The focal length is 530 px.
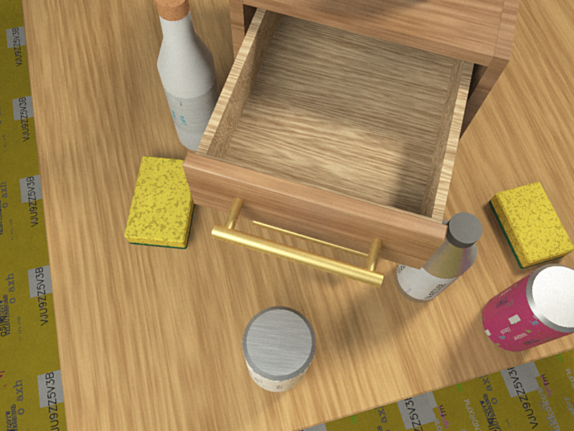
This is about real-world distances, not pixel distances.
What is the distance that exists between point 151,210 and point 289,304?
194 millimetres

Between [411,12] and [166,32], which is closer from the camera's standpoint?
[411,12]

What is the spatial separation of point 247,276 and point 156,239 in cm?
11.3

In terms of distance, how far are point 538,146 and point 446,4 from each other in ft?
1.12

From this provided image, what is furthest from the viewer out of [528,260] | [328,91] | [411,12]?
[528,260]

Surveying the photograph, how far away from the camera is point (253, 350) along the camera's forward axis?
0.47m

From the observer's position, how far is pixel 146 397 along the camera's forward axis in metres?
0.56

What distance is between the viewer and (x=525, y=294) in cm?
50.1

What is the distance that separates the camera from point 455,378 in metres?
0.58

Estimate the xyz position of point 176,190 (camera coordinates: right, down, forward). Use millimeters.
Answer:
(-131, -29, 631)

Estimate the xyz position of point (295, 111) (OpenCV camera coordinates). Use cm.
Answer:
(0.8, -9.6, 48.9)

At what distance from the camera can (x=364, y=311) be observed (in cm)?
60.8

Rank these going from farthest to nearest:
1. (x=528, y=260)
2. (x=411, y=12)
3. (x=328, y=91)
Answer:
(x=528, y=260)
(x=328, y=91)
(x=411, y=12)

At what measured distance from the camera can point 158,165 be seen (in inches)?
25.33

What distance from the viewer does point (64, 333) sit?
23.14 inches

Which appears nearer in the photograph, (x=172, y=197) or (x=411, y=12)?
(x=411, y=12)

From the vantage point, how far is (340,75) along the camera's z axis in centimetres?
50.7

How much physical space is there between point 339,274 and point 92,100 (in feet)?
1.56

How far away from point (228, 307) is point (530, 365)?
3.351 ft

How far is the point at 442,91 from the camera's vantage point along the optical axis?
0.50 metres

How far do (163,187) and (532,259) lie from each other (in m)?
0.44

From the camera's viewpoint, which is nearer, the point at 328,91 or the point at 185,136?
the point at 328,91

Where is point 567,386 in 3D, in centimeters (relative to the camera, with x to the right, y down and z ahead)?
(69.2, 42.0, 130.6)
